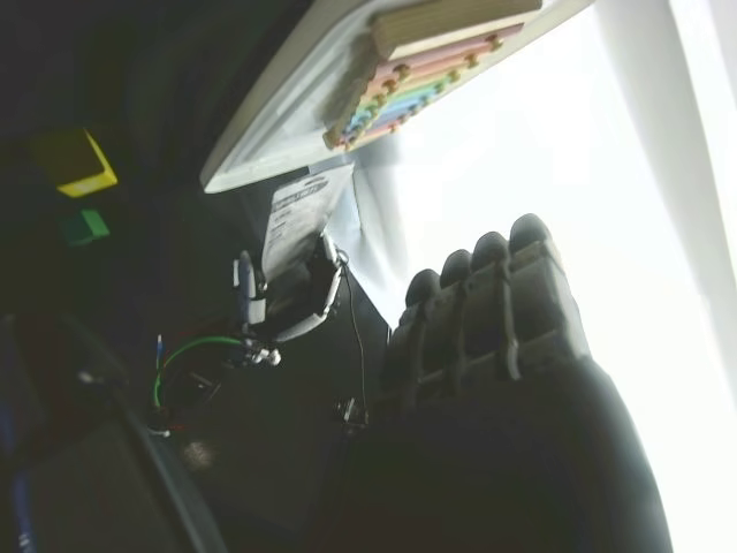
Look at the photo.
Q1. Has the surface at (297, 38) got more than 8 cm of space between it and the camera?
a. No
b. Yes
A1. b.

Q2. Please determine how far apart the surface at (348, 209) and the surface at (359, 161) are.
a. 10.6 cm
b. 18.7 cm
A2. a.

Q3. Is the surface at (363, 375) or is the surface at (359, 161) the farther one from the camera?
a. the surface at (359, 161)
b. the surface at (363, 375)
A3. b.

Q4. Now find how far the surface at (297, 38) is from the surface at (363, 375).
a. 62.5 cm
b. 19.9 cm
c. 42.7 cm
d. 29.1 cm
A4. a.

